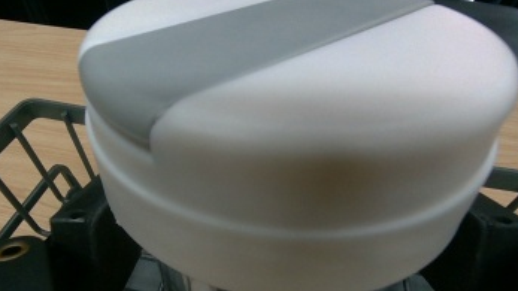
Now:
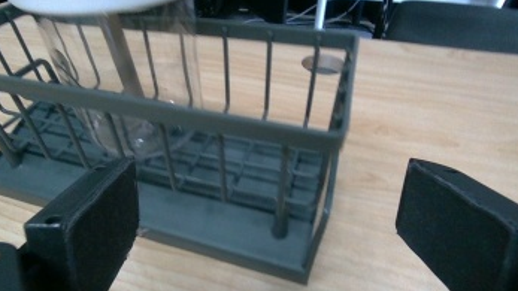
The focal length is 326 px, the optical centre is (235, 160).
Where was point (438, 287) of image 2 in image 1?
out of view
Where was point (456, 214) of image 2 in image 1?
on the gripper
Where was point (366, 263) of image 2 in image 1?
out of view
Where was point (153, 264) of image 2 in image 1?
out of view
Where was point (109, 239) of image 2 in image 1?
on the gripper
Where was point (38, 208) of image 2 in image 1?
out of view
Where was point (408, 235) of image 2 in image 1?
on the gripper
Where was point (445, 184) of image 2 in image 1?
on the gripper
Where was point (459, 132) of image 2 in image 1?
out of view
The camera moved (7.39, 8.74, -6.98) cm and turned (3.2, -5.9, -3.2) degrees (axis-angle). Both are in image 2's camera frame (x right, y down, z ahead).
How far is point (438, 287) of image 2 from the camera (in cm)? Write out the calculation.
Same point in image 1: out of view, so can't triangulate
Estimated depth ≈ 17.6 cm
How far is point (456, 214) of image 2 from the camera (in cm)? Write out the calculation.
Same point in image 1: it moves with the camera, so can't triangulate
Estimated depth ≈ 7.2 cm
